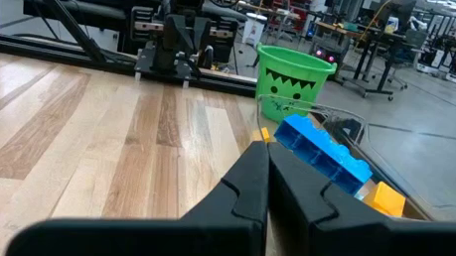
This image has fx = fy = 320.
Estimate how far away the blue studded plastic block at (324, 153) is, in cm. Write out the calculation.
Actual size: about 12.7 cm
Endpoints: (282, 121), (363, 183)
Apparent size = sqrt((363 - 282)^2 + (183 - 121)^2) = 102 px
Distance from the camera = focal length * actual size / apparent size = 320 * 12.7 / 102 = 39.8 cm
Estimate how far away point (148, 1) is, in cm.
103.9
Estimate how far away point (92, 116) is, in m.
0.511
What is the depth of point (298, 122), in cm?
44.5
